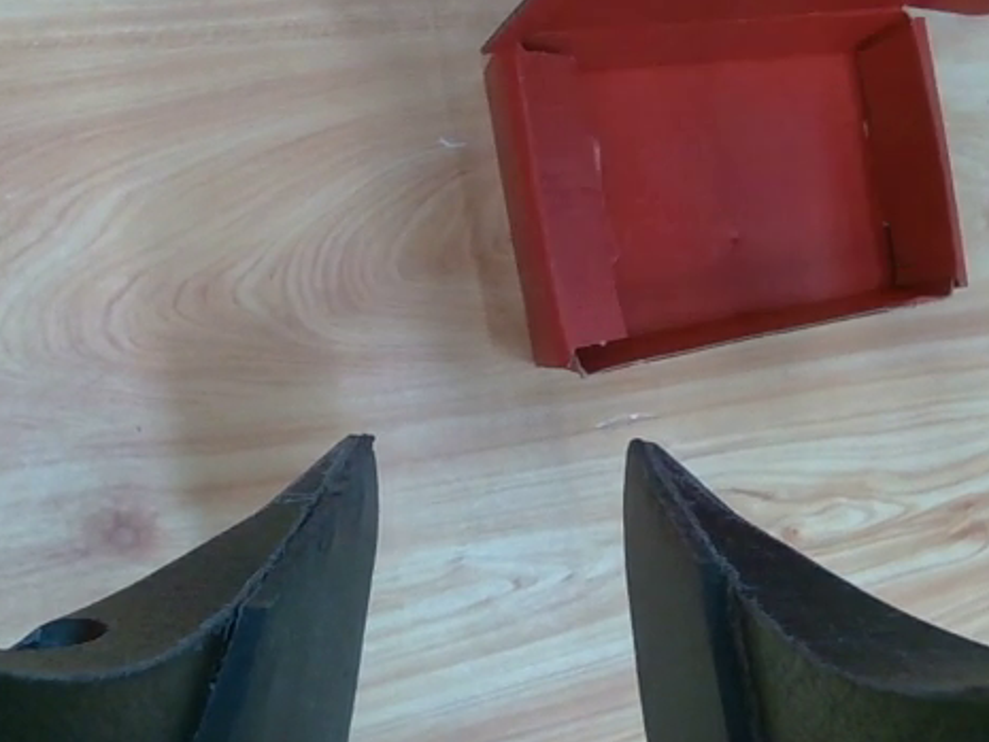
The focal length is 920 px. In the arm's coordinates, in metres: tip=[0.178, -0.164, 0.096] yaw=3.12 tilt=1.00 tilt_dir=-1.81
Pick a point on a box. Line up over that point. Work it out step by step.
Box: pixel (713, 79)
Spot straight below the gripper: (386, 439)
Error right in the picture: about 0.094 m
Error up in the picture: about 0.104 m
Picture right, in the arm's axes = (cos(yaw), sin(yaw)) = (cos(3.12), sin(3.12)) = (-1.000, 0.022)
Picture up, in the arm's axes = (-sin(yaw), cos(yaw)) = (-0.022, -1.000)
Move = error right * picture right + error up * picture up = 0.094 * (-1.000, 0.022) + 0.104 * (-0.022, -1.000) = (-0.096, -0.102) m
New position = tip + move = (0.178, -0.164) + (-0.096, -0.102) = (0.082, -0.266) m
Distance to move = sqrt((-0.096)^2 + (-0.102)^2) = 0.140 m
Lined up to begin with (within 0.02 m)? 0.140 >= 0.02, so no
